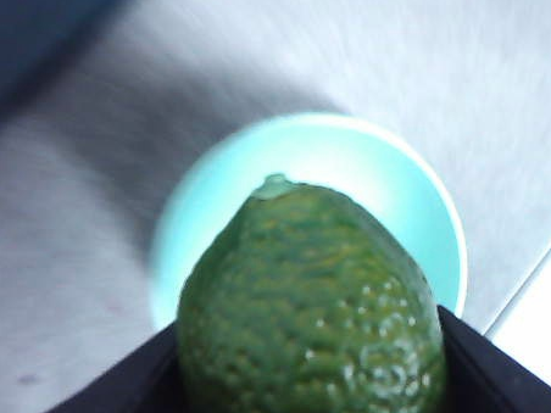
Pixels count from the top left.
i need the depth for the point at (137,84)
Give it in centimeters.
26 centimeters, roughly.

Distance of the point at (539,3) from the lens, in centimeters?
I'd estimate 29 centimeters.

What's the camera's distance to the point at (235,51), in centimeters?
The point at (235,51) sits about 27 centimeters away.

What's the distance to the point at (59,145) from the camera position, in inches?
10 inches.

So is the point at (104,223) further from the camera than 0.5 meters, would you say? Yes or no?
no

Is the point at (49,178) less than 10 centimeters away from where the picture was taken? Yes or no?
no

